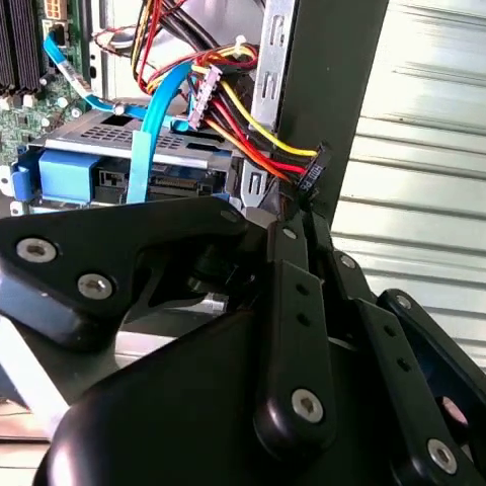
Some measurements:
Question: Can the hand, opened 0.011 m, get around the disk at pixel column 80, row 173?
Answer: no

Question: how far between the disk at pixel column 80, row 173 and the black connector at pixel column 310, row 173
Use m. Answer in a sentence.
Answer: Taking depth into account, the disk at pixel column 80, row 173 and the black connector at pixel column 310, row 173 are 0.129 m apart.

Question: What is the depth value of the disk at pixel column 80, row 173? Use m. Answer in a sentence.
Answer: The z-distance from the camera to the disk at pixel column 80, row 173 is 0.214 m.

